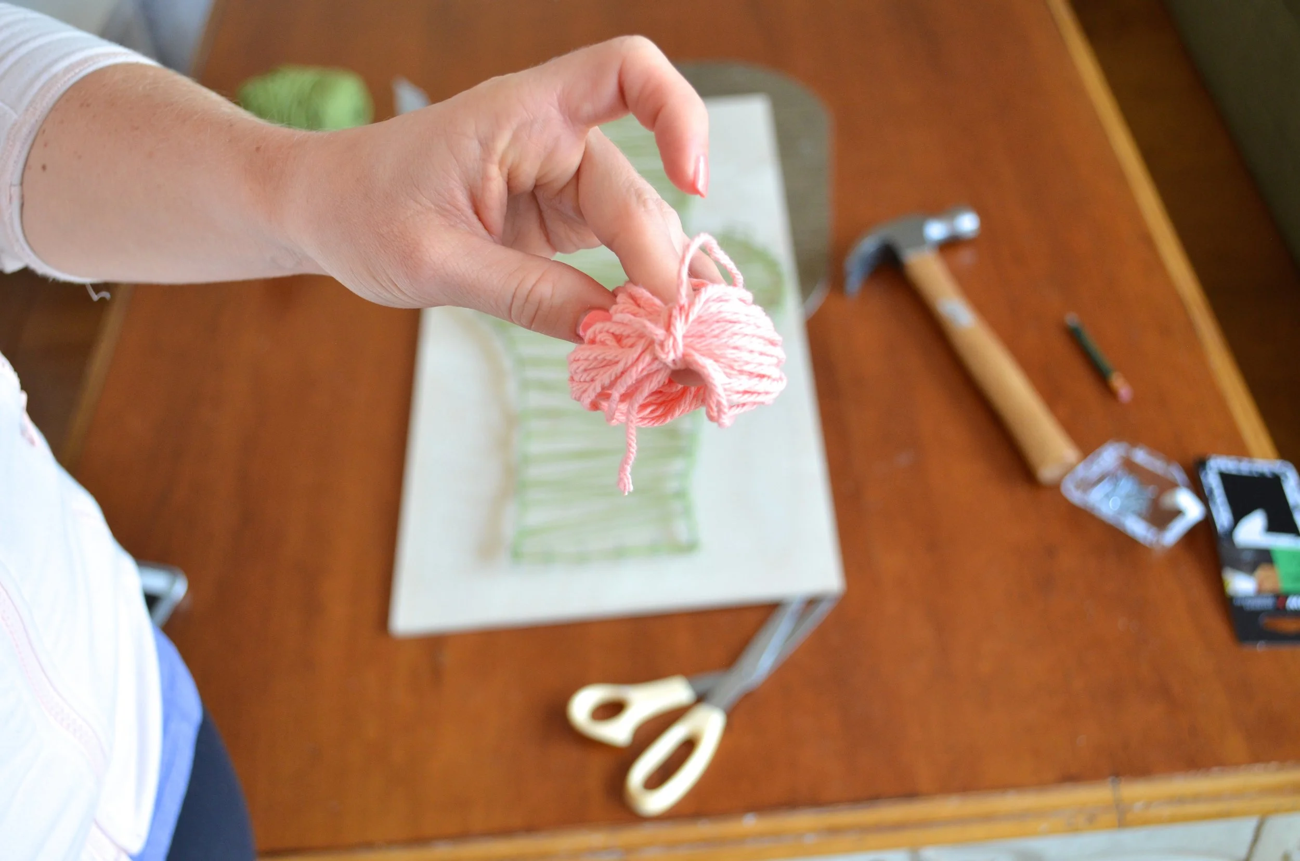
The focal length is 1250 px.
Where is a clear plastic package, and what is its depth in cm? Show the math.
Position in the image: (1135, 493)
Opposite edges: (1075, 467), (1201, 519)
Apparent span = sqrt((1201 - 1075)^2 + (519 - 467)^2) = 136 px
Actual span ≈ 11.0 cm
Depth = focal length * actual span / apparent span = 1250 * 11.0 / 136 = 101.1 cm
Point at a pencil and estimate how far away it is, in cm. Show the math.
Position in the image: (1099, 361)
Opposite edges: (1065, 315), (1129, 401)
Apparent span = sqrt((1129 - 1065)^2 + (401 - 315)^2) = 107 px
Actual span ≈ 9.1 cm
Depth = focal length * actual span / apparent span = 1250 * 9.1 / 107 = 106.3 cm
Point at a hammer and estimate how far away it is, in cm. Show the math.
Position in the image: (966, 332)
Opposite edges: (891, 223), (1065, 472)
Apparent span = sqrt((1065 - 891)^2 + (472 - 223)^2) = 304 px
Actual span ≈ 26.3 cm
Depth = focal length * actual span / apparent span = 1250 * 26.3 / 304 = 108.1 cm
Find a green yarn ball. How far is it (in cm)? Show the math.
Position in the image: (308, 98)
Opposite edges: (238, 94), (373, 103)
Apparent span = sqrt((373 - 238)^2 + (103 - 94)^2) = 135 px
Actual span ≈ 13.2 cm
Depth = focal length * actual span / apparent span = 1250 * 13.2 / 135 = 122.2 cm
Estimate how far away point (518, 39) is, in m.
1.364
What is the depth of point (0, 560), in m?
0.666
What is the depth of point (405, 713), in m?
0.966
